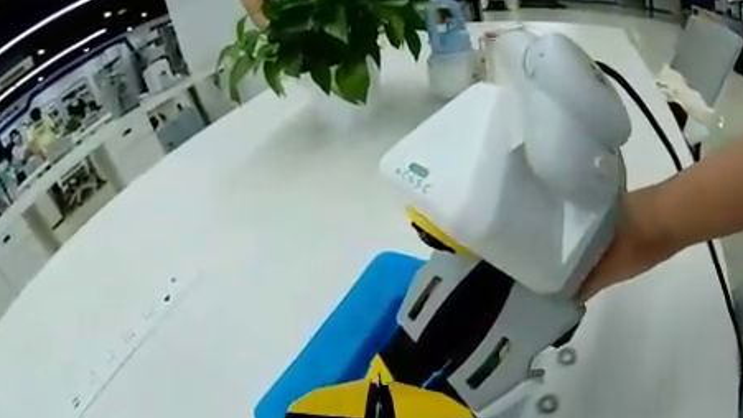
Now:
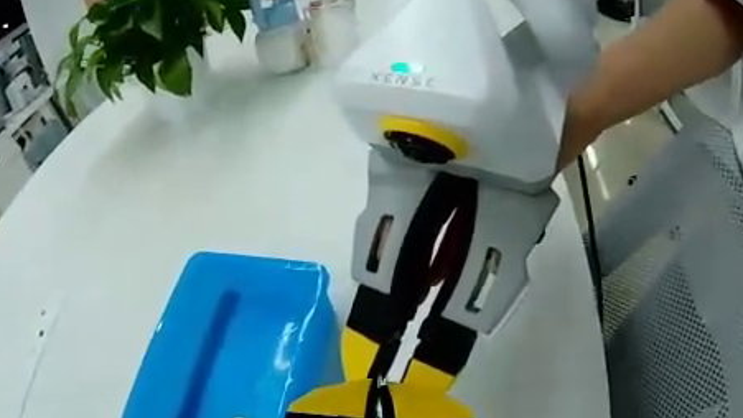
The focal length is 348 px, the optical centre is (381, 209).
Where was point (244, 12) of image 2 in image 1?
[419, 32]
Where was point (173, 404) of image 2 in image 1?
hidden
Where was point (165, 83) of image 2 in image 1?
[340, 86]
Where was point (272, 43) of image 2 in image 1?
[444, 67]
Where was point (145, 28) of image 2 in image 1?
[328, 30]
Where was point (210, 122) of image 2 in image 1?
[377, 133]
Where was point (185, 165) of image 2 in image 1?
[352, 169]
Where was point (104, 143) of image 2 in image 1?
[257, 135]
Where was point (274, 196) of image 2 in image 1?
hidden
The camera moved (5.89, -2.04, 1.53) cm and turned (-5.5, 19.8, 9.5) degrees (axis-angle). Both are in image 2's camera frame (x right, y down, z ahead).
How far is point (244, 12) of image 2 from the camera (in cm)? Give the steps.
Same point in image 1: (419, 32)
Lens distortion: too large to triangulate
Estimated depth ≈ 52.1 cm
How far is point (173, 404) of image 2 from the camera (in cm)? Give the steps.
Same point in image 1: hidden, so can't triangulate
Estimated depth ≈ 19.9 cm
